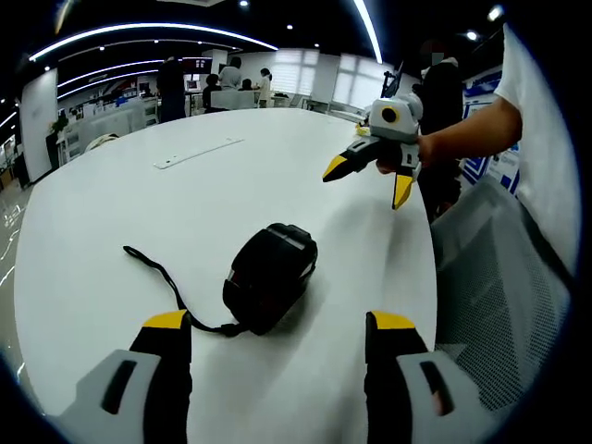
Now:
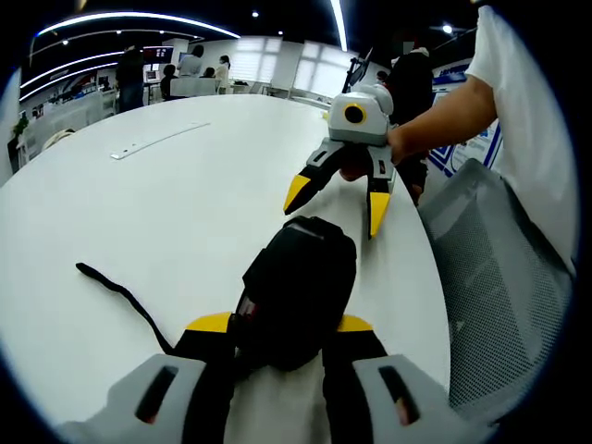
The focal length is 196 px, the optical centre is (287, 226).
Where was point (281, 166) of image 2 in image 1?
[305, 182]
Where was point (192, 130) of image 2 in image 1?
[230, 145]
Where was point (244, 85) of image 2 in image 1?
[285, 97]
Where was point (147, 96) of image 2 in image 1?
[189, 105]
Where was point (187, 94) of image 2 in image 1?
[227, 107]
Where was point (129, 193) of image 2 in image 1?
[173, 197]
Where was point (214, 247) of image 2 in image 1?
[236, 243]
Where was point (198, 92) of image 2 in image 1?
[239, 105]
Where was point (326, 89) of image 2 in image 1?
[364, 102]
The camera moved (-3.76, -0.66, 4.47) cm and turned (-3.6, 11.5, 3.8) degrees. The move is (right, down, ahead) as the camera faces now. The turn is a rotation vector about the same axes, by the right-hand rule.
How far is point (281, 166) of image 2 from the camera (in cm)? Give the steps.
In image 1: (305, 182)
Lens distortion: small
Without the rotation = (305, 182) rotated by (3.6, -11.5, -3.8) degrees = (262, 169)
Shift in x = 262 - 281 = -19 px
Pixels from centre = 262 - 287 = -25 px
Depth = (focal length · move right - pixels from centre · move ahead) / shift = (196 · (-3.76) - (-25) · 4.47) / (-19) = (-736.96 - (-111.75)) / (-19) = -625.21 / (-19) = 32.9 cm
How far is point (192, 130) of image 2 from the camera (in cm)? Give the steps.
In image 1: (230, 145)
Lens distortion: too large to triangulate
Estimated depth ≈ 40.3 cm
